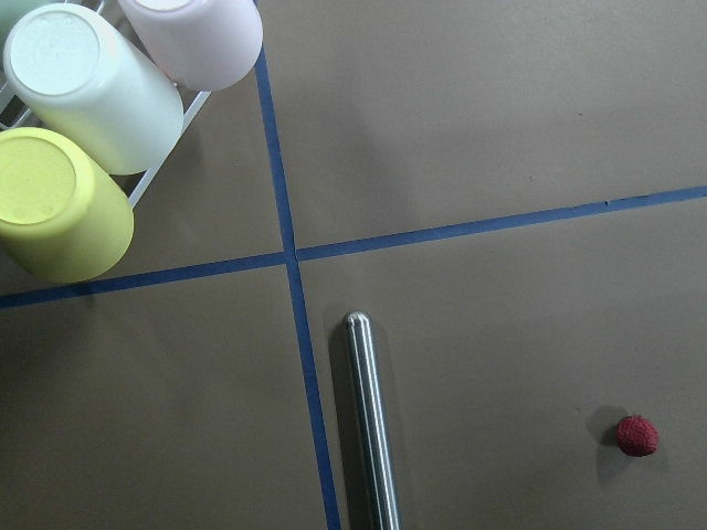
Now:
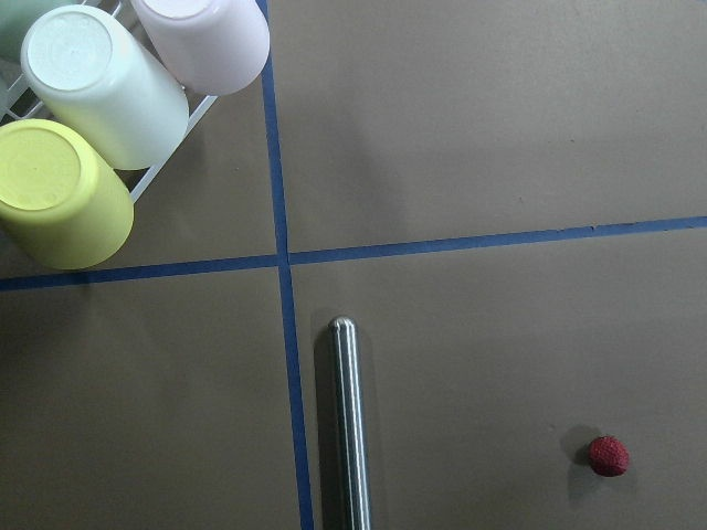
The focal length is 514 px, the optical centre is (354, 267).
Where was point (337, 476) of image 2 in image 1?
[361, 474]
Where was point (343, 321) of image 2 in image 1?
[356, 316]
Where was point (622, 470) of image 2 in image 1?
[652, 450]
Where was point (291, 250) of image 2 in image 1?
[298, 246]
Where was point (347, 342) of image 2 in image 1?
[362, 337]
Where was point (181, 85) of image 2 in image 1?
[173, 82]
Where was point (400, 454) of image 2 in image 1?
[424, 447]
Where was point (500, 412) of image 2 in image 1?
[524, 398]
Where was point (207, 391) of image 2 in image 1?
[222, 396]
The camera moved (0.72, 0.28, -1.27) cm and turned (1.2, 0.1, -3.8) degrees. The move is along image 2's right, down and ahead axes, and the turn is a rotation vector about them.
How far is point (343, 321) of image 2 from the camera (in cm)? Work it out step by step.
Match in image 1: (356, 316)
Lens distortion: small
Corrected for the turn = (356, 316) rotated by (-1.2, -0.1, 3.8) degrees = (351, 327)
Shift in x = 351 - 343 = 8 px, too small to triangulate
Estimated depth ≈ 40.0 cm
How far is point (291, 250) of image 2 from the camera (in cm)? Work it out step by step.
Match in image 1: (298, 246)
Lens distortion: small
Corrected for the turn = (298, 246) rotated by (-1.2, -0.1, 3.8) degrees = (298, 253)
Shift in x = 298 - 291 = 7 px, too small to triangulate
Estimated depth ≈ 41.7 cm
